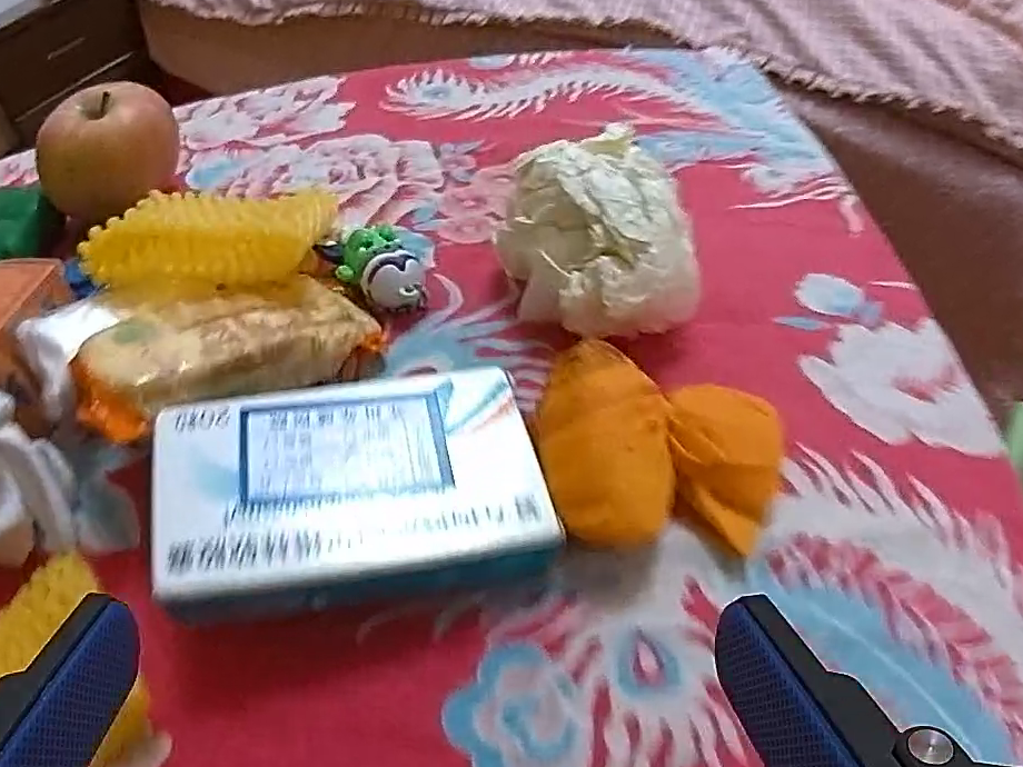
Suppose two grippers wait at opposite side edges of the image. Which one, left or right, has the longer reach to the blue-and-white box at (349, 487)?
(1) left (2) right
(2) right
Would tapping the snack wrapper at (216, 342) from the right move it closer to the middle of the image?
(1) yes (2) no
(2) no
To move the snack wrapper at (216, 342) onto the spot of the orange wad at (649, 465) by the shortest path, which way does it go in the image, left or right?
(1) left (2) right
(2) right
